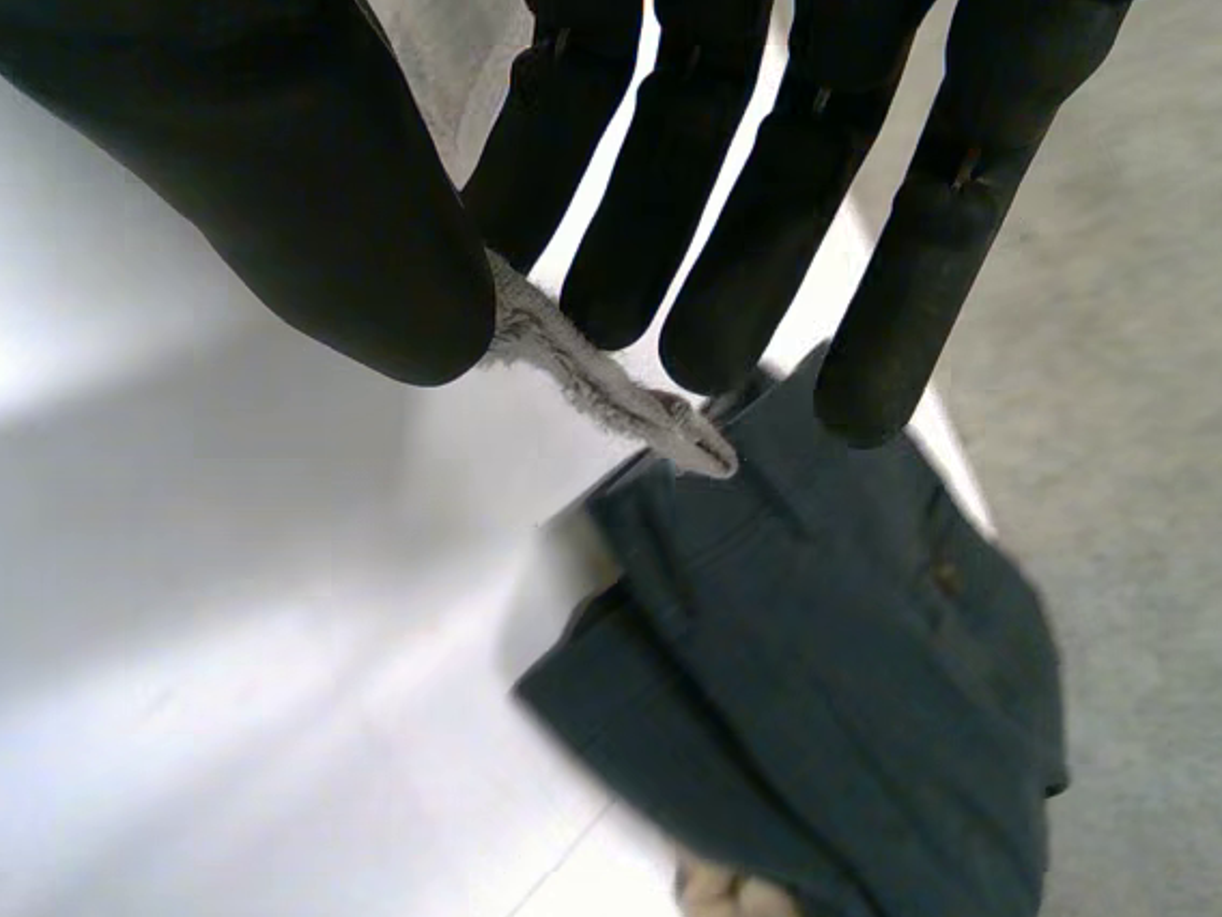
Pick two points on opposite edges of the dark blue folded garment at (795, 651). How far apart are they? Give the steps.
Physical size ≈ 22.0 cm
Edge pixels: (618, 474), (1041, 897)
Apparent size = √((1041 − 618)² + (897 − 474)²) = 598 px
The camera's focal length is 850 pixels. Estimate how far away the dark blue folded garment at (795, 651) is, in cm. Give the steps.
Depth = focal length × physical size / apparent size = 850 × 22.0 / 598 = 31.3 cm
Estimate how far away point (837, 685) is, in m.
0.303
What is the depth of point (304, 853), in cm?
26.9
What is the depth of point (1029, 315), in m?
0.660
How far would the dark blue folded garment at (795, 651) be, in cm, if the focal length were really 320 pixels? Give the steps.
Depth = focal length × physical size / apparent size = 320 × 22.0 / 598 = 11.8 cm
